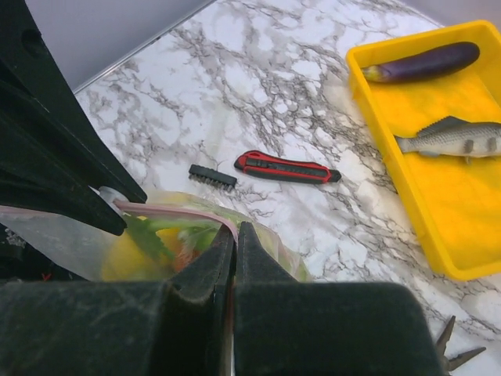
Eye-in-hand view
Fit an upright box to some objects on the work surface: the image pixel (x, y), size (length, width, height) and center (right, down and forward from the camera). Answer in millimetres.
red black utility knife: [254, 163], [157, 39, 20], [56, -25, 471] mm

